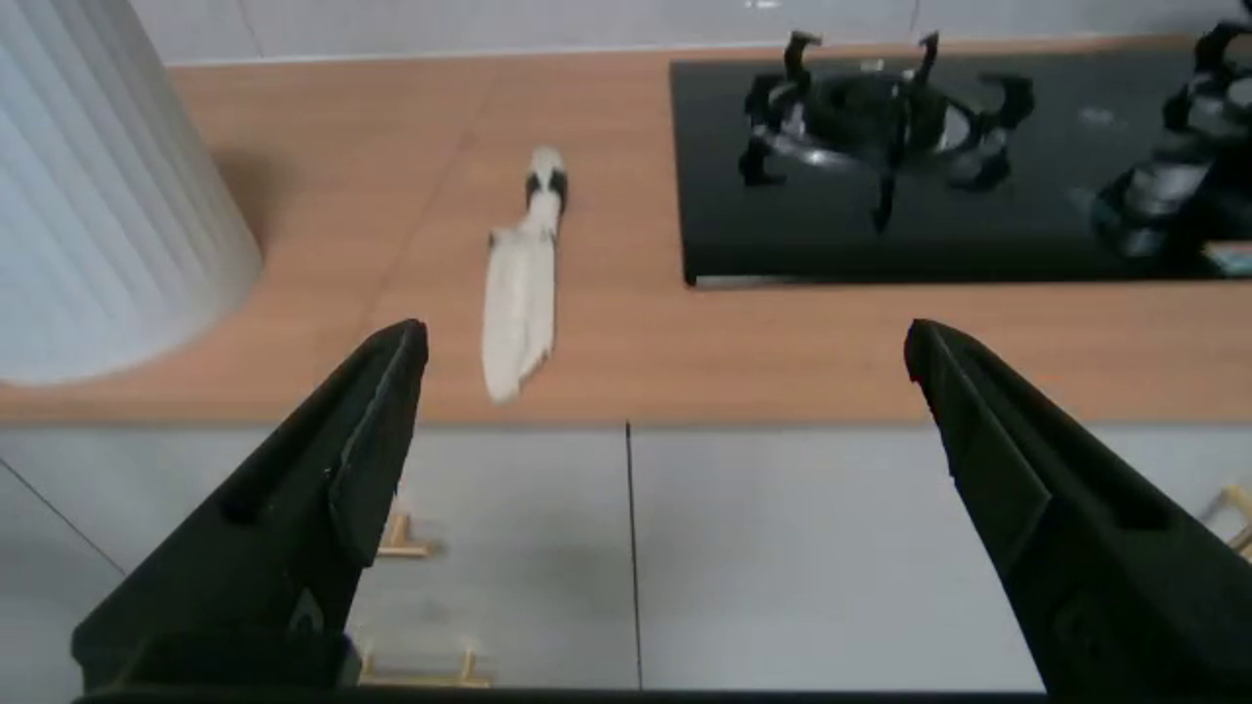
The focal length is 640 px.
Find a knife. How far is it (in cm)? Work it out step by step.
Position in the image: (519, 304)
Endpoints: (485, 271), (554, 277)
Apparent size = √((554 − 485)² + (277 − 271)²) = 69 px
Actual size ≈ 3.9 cm
Distance from the camera = focal length × actual size / apparent size = 640 × 3.9 / 69 = 36.2 cm
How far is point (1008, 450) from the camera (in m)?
0.090
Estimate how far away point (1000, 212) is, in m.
0.405
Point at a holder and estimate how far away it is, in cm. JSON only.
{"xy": [98, 196], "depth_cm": 31.4}
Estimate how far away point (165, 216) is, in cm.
34.5
